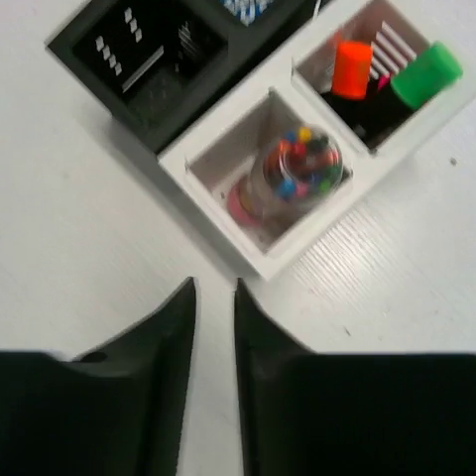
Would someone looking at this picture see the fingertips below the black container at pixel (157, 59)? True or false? True.
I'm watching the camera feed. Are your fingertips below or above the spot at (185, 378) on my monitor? Above.
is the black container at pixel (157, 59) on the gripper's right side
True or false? False.
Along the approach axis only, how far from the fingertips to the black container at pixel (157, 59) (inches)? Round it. 11
